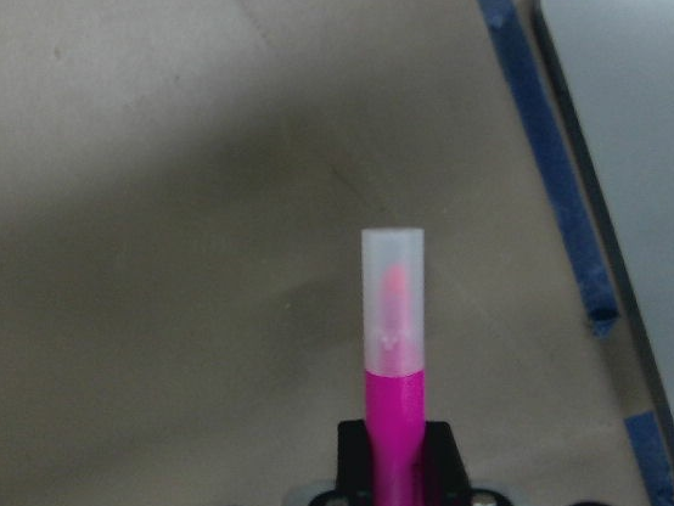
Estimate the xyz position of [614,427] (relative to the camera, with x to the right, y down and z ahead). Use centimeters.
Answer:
(8.8, 5.5, 17.7)

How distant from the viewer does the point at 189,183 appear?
0.555 ft

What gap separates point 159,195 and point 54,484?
0.100m

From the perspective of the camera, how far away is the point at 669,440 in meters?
0.177

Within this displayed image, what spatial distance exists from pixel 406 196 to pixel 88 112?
0.318 feet

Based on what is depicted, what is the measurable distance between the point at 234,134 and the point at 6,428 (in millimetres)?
118

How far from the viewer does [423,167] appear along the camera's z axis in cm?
16.7

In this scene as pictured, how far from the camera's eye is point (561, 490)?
18.0 cm

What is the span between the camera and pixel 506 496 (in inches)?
4.42

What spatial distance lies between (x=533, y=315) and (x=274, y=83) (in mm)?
105

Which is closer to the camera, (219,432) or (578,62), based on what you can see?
(578,62)

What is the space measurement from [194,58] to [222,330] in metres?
0.081

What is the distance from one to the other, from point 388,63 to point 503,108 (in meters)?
0.036

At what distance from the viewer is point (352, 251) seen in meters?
0.171

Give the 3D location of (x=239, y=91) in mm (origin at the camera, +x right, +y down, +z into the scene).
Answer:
(-29, -47, 165)

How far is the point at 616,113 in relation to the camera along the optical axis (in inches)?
6.29

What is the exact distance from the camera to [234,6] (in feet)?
0.533

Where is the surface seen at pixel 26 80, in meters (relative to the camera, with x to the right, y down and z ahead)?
(-0.090, -0.050, 0.166)

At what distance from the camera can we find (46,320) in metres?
0.175
